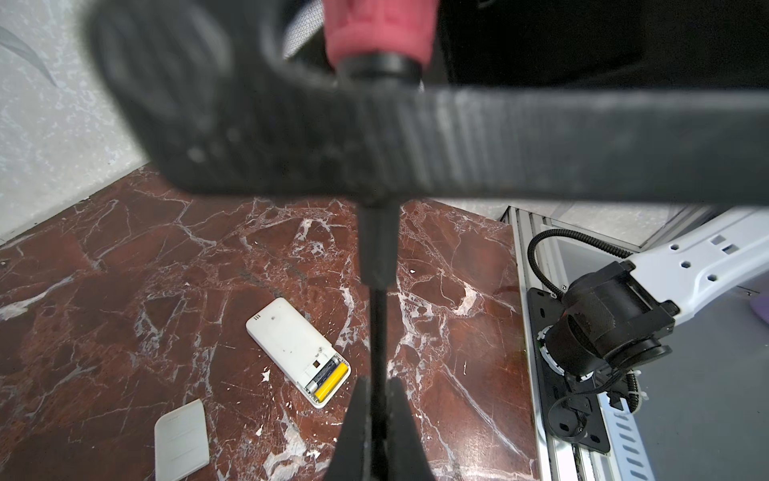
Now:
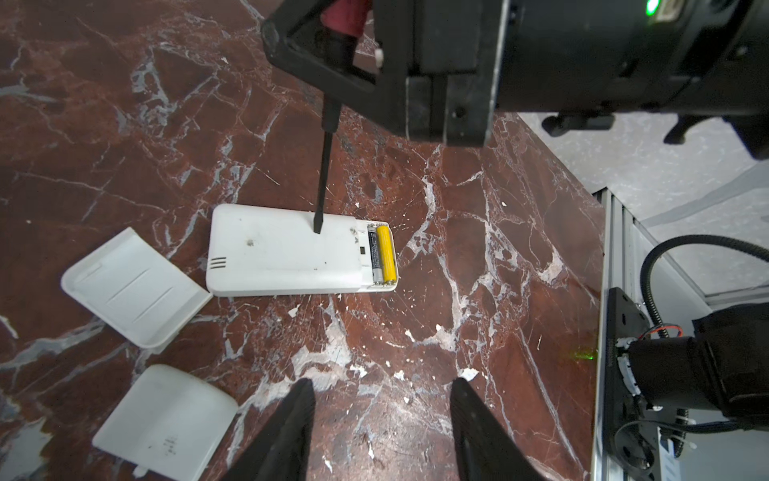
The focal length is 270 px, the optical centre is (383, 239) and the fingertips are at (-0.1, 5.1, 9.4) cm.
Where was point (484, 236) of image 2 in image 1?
[399, 305]
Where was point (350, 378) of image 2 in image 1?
[308, 462]
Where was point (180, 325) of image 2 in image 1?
[188, 472]
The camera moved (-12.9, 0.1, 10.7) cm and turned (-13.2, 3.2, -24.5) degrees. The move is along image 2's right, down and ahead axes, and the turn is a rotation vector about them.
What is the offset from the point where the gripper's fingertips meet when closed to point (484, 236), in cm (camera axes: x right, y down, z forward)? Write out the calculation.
Match in image 1: (399, 305)
Lens distortion: small
Corrected for the turn = (399, 305) rotated by (13.2, -3.2, 24.5) degrees = (369, 241)
Shift in x = 369 − 484 = -115 px
Pixels from centre = 369 − 383 = -14 px
Depth = (focal length × move right − pixels from centre × move ahead) / shift = (270 × (-12.9) − (-14) × 10.7) / (-115) = (-3483 − (-149.8)) / (-115) = -3333.2 / (-115) = 29.0 cm
Right of the camera ≈ 11.0 cm
Down from the camera ≈ -0.3 cm
Offset = (right, down, depth) − fingertips = (11.0, -0.3, 29.0) − (-0.1, 5.1, 9.4) = (11.1, -5.4, 19.6) cm
Would closing now pinch that exact spot? no
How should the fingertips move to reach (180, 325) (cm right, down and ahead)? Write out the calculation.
Match in image 1: (188, 472)
Lens distortion: small
Corrected for the turn = (188, 472) rotated by (13.2, -3.2, 24.5) degrees = (128, 299)
Shift in x = 128 − 180 = -52 px
Pixels from centre = 128 − 383 = -255 px
Depth = (focal length × move right − pixels from centre × move ahead) / shift = (270 × (-12.9) − (-255) × 10.7) / (-52) = (-3483 − (-2728.5)) / (-52) = -754.5 / (-52) = 14.5 cm
Right of the camera ≈ -11.0 cm
Down from the camera ≈ 4.3 cm
Offset = (right, down, depth) − fingertips = (-11.0, 4.3, 14.5) − (-0.1, 5.1, 9.4) = (-10.9, -0.8, 5.1) cm
Would closing now pinch that exact spot? no
